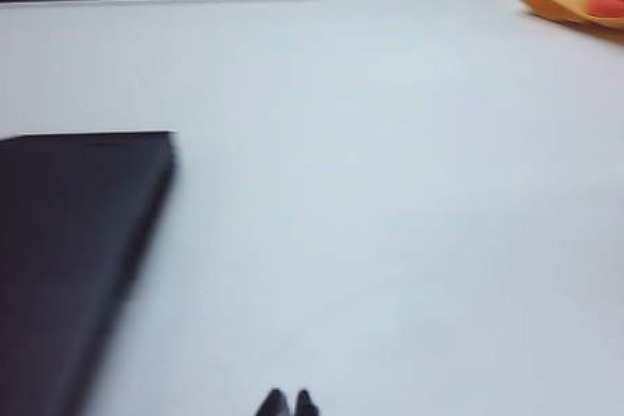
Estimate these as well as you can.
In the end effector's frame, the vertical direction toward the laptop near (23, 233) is down.
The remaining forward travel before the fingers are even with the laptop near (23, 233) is 17.9 centimeters.
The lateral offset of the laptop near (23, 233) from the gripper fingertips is 15.4 centimeters left.
